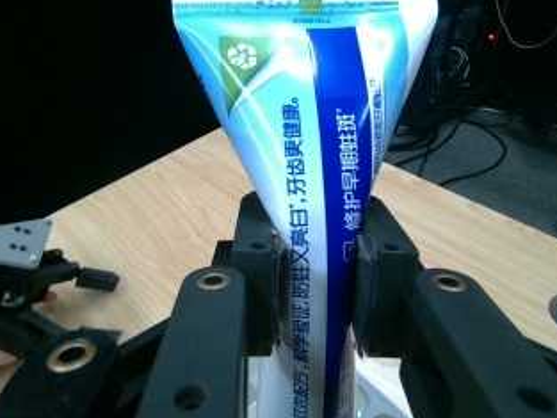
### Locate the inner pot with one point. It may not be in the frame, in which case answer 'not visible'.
not visible

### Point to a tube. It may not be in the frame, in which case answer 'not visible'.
(319, 128)

